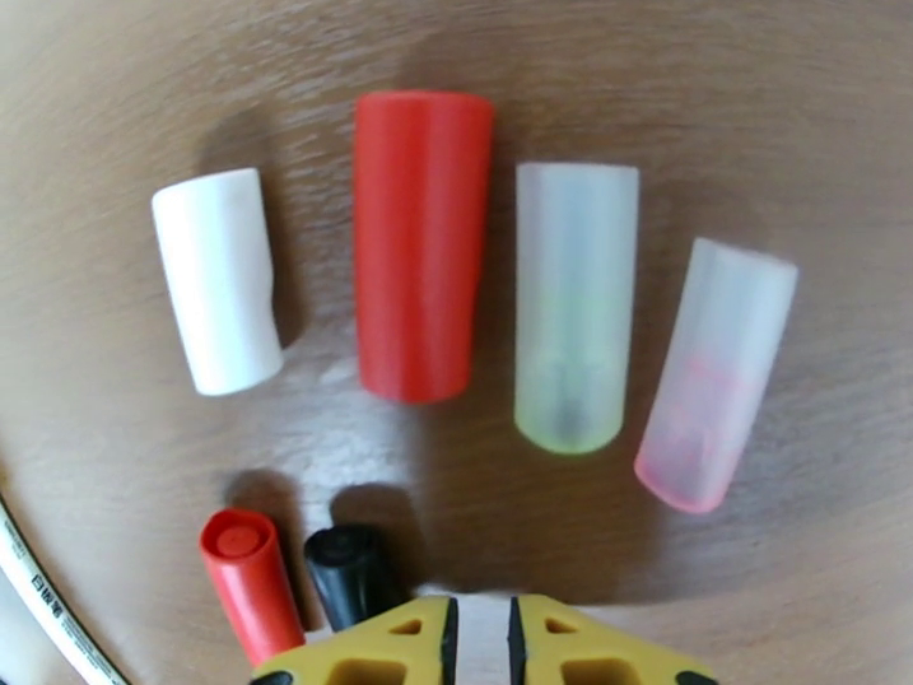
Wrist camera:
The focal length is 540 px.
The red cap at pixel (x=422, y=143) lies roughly 0.08 metres from the fingertips.
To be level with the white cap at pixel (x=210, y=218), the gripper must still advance 0.01 metres.
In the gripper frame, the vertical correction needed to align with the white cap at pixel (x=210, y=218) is 0.07 metres up.
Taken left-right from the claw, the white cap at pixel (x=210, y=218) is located 0.04 metres left.
